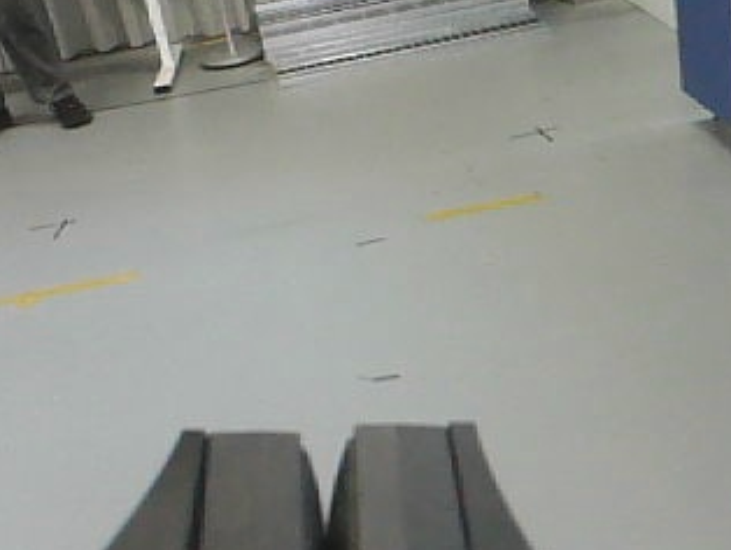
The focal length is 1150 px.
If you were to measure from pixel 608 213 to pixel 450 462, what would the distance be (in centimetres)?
246.2

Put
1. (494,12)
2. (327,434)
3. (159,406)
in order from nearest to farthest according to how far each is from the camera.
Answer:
(327,434) → (159,406) → (494,12)

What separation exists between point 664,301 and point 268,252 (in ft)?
3.062

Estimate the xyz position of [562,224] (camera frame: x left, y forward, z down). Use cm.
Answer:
(-42.5, 250.2, -10.9)

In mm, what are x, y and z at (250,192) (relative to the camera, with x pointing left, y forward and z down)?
(306, 3036, -220)

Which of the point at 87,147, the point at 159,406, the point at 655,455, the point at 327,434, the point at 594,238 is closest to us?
the point at 655,455

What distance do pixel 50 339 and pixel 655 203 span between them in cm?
132.9

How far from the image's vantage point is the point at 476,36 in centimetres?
412.5

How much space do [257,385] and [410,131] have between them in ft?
4.516

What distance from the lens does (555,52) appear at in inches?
148.20

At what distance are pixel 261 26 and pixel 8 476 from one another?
8.471 ft

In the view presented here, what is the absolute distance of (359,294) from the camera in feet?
7.708

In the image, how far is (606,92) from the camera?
330.1cm

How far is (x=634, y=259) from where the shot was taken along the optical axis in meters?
2.283

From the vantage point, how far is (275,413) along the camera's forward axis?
1.984 m

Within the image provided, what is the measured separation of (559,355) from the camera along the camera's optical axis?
6.554 feet

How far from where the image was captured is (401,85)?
3.724 m

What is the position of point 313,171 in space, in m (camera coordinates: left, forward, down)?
(0.143, 3.111, -0.282)

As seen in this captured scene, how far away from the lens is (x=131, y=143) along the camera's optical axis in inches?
143.66

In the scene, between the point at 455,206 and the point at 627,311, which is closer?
the point at 627,311

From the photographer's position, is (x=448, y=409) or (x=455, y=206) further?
(x=455, y=206)

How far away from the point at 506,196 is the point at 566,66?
1.061m

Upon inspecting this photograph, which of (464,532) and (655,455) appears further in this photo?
(655,455)
